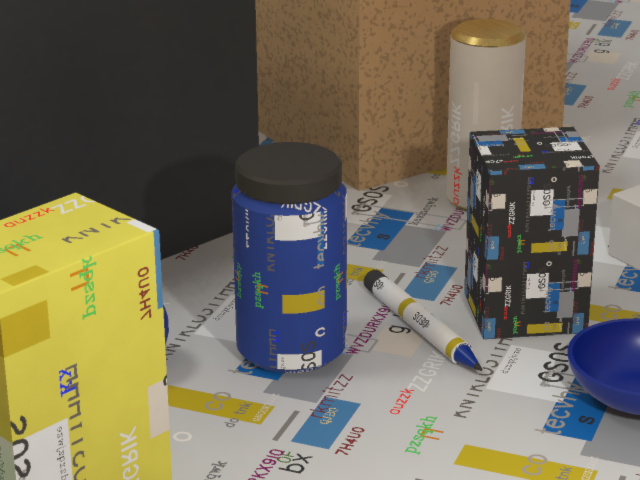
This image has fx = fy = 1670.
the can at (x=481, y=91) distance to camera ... 118.1 cm
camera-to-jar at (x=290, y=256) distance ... 97.6 cm
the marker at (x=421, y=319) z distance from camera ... 105.1 cm
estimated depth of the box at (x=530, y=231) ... 102.3 cm
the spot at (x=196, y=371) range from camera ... 101.9 cm
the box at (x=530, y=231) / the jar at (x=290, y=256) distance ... 15.4 cm
